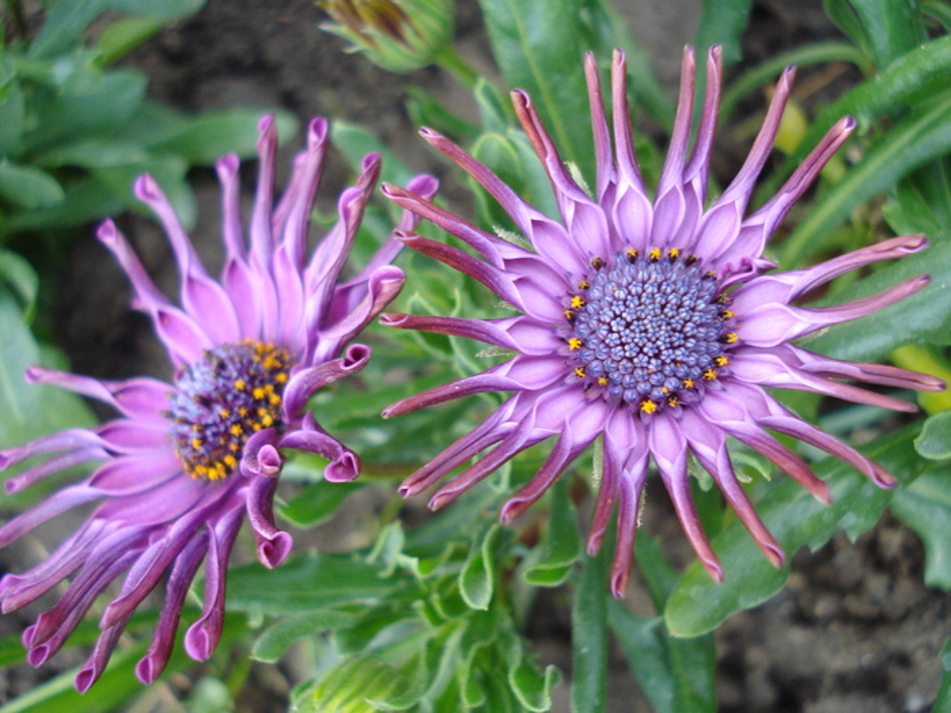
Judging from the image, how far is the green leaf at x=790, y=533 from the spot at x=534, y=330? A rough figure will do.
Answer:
about 4 cm
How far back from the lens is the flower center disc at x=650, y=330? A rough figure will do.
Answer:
about 12 cm
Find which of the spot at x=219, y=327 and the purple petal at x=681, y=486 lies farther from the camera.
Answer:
the spot at x=219, y=327
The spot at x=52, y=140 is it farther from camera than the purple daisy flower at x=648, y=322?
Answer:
yes
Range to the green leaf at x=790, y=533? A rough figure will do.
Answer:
about 13 cm
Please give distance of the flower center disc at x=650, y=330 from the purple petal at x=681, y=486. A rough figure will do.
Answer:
about 2 cm
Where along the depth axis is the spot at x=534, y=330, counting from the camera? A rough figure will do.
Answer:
about 12 cm
